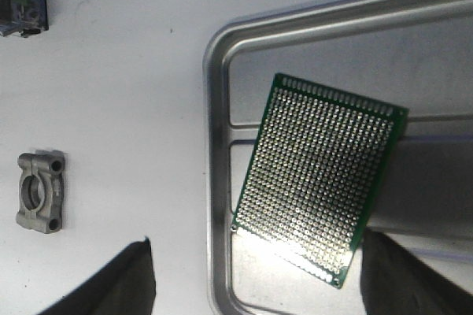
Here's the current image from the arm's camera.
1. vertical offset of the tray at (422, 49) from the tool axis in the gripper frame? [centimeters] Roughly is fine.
Shift 6 cm up.
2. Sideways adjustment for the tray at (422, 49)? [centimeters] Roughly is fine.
I'd say 6 cm right.
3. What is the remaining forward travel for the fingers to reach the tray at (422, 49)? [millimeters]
About 55 mm along the axis.
